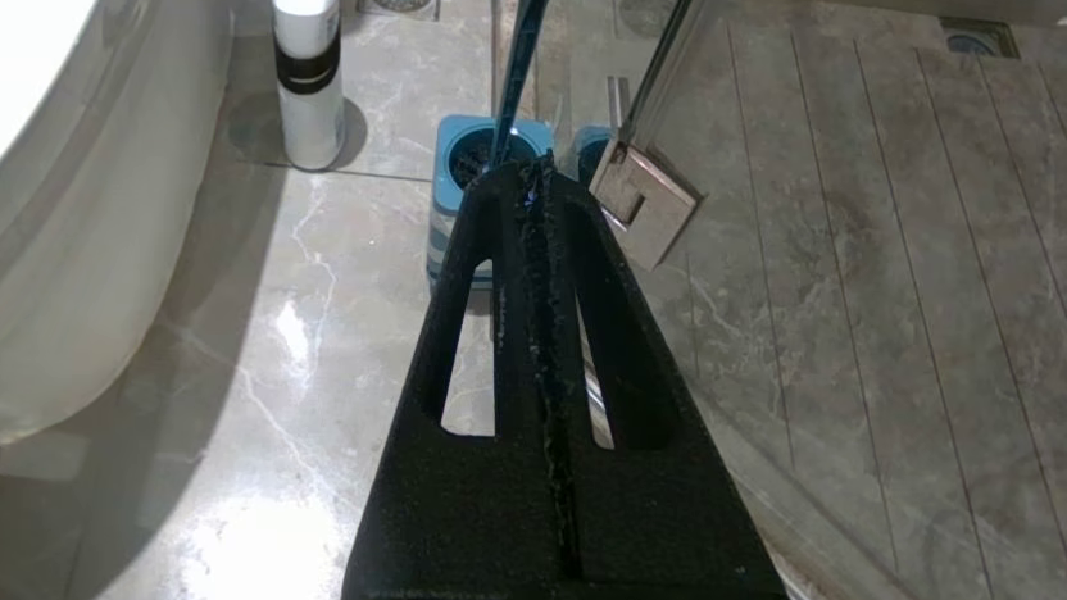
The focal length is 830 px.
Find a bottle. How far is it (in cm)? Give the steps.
Pixel: (305, 53)
Edge pixels: (275, 48), (340, 47)
Span in pixels = sqrt((340 - 275)**2 + (48 - 47)**2) = 65 px
Physical span ~ 6.0 cm
Depth = focal length * physical span / span in pixels = 830 * 6.0 / 65 = 76.6 cm
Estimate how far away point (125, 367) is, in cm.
78.8
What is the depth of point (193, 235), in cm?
86.7
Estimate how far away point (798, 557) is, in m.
0.715
